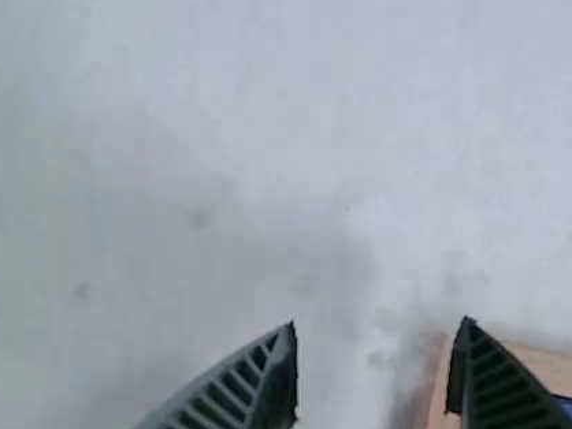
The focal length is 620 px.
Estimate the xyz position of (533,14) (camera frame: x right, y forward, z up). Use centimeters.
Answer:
(6.3, 15.7, 5.1)

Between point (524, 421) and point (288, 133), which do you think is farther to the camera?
point (288, 133)

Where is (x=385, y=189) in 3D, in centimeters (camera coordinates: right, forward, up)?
(2.4, 15.1, 0.6)

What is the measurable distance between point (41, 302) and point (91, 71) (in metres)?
0.06

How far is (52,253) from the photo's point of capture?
148 mm

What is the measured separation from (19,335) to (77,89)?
0.06m

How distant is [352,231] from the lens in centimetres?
15.0

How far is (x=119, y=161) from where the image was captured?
0.15m

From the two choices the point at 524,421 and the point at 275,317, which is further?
the point at 275,317

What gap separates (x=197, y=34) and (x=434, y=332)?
0.09 metres

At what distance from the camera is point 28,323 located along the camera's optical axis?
0.15 metres

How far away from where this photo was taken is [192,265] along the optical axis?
148 mm

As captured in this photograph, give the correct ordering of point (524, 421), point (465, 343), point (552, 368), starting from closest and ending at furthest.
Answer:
1. point (524, 421)
2. point (465, 343)
3. point (552, 368)

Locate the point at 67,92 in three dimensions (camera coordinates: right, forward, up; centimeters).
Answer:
(-5.1, 15.1, 2.9)

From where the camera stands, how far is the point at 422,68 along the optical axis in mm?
155

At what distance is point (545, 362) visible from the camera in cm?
13.9

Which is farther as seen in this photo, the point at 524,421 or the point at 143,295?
the point at 143,295

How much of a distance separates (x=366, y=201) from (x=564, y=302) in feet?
0.18

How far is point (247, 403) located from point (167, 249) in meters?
0.06

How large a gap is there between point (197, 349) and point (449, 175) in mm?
75

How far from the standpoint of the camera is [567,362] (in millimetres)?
139

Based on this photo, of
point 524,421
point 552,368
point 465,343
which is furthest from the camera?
point 552,368

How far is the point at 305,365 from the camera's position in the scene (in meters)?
0.15
